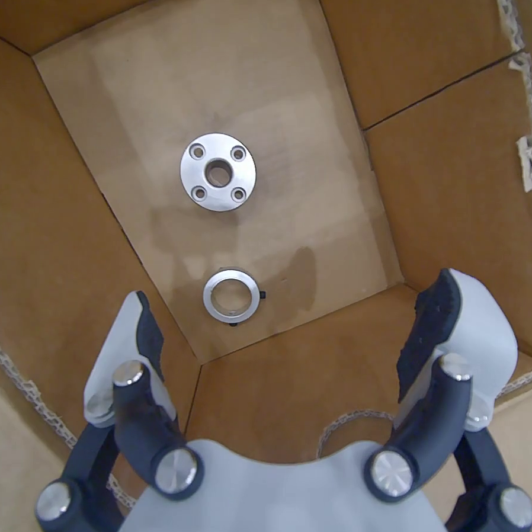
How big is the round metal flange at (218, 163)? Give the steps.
Actual span ~ 5.6 cm
Edge pixels: (218, 133), (218, 211)
Apparent span = 211 - 133 = 78 px
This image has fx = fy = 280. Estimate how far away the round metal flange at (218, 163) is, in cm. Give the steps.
Distance = focal length * actual span / apparent span = 280 * 5.6 / 78 = 20.1 cm
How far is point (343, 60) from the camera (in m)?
0.21
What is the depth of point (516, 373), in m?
0.14
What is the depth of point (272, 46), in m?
0.21
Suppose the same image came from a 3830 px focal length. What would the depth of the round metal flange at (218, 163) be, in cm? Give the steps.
Distance = focal length * actual span / apparent span = 3830 * 5.6 / 78 = 275.0 cm
